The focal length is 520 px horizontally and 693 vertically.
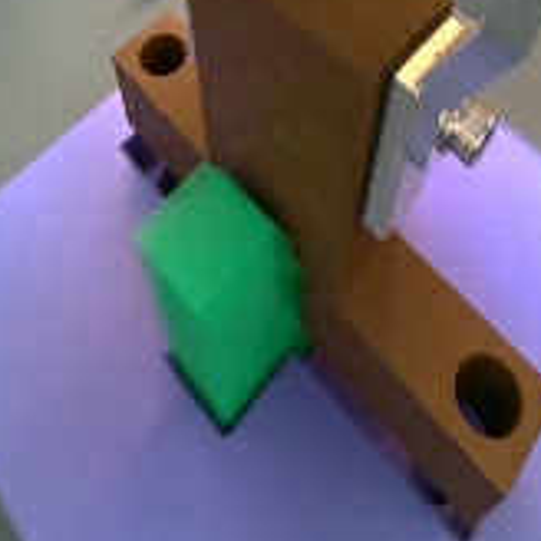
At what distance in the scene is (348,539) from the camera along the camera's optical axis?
172 millimetres

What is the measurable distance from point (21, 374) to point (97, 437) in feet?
0.12

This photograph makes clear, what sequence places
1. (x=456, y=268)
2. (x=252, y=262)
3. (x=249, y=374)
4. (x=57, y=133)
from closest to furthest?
(x=252, y=262) → (x=249, y=374) → (x=456, y=268) → (x=57, y=133)

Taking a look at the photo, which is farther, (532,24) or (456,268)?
(456,268)

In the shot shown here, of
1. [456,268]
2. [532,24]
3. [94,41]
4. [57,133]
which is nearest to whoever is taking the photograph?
[532,24]

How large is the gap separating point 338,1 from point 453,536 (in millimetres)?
134

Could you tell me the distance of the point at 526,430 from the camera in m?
0.15

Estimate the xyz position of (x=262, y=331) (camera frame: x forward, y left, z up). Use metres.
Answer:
(0.169, 0.003, -0.014)

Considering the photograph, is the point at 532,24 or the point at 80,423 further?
the point at 80,423

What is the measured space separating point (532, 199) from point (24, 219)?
219 mm

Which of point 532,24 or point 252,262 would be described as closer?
point 532,24

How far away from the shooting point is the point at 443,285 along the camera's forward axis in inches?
6.70

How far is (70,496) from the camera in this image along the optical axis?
0.18m

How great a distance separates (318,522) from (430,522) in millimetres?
37

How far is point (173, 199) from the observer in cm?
15.5

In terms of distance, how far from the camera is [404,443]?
0.18m

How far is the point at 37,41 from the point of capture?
339mm

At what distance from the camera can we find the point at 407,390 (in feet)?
0.52

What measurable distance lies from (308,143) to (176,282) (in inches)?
1.75

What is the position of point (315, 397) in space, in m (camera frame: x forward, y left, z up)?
(0.190, -0.016, -0.034)

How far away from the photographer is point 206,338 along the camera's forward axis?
0.472 ft

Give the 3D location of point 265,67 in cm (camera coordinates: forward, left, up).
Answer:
(12.9, 0.1, 3.9)

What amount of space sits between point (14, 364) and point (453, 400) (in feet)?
0.51
